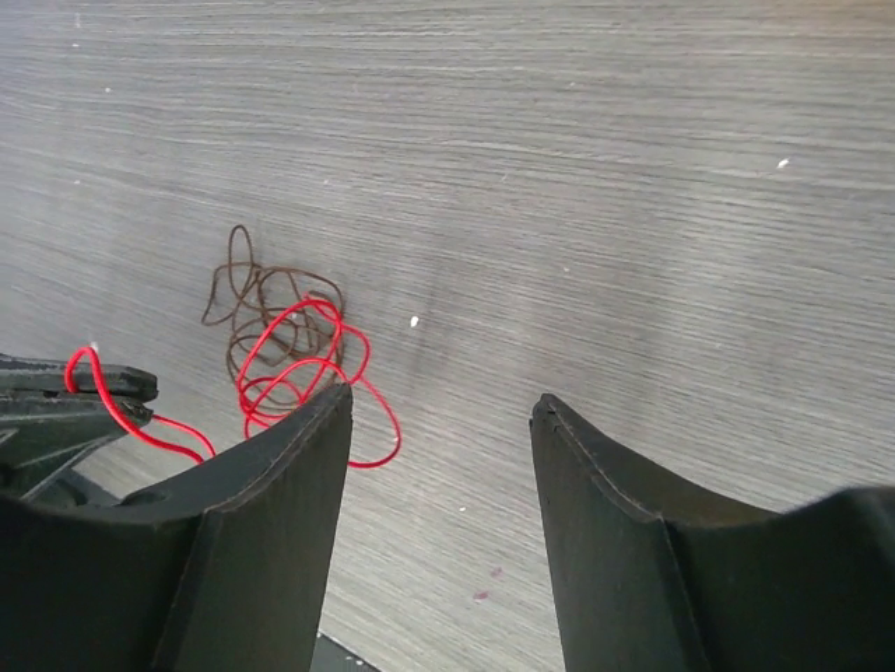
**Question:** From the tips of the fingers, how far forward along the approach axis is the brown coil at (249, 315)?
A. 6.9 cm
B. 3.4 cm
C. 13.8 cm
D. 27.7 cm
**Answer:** C

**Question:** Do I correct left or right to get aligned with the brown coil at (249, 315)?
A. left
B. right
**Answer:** A

